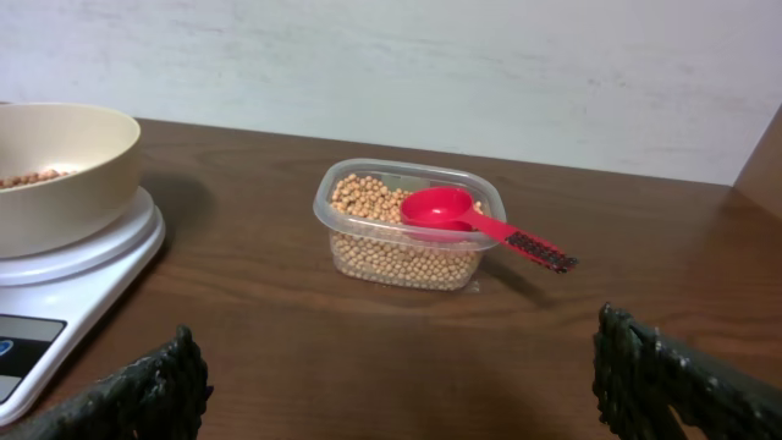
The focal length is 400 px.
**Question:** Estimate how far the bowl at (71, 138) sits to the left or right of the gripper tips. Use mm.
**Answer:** 287 mm left

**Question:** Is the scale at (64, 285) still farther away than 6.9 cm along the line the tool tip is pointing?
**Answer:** yes

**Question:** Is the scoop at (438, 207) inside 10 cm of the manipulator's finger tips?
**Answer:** no

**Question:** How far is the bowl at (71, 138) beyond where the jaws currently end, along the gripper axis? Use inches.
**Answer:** approximately 11.0 in

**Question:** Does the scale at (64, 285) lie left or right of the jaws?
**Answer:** left

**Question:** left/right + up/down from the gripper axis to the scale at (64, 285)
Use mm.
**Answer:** 232 mm left, 89 mm down

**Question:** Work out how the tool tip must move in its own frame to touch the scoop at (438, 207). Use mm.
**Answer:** 42 mm right, 61 mm down, 242 mm forward

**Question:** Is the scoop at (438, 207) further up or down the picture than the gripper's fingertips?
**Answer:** up

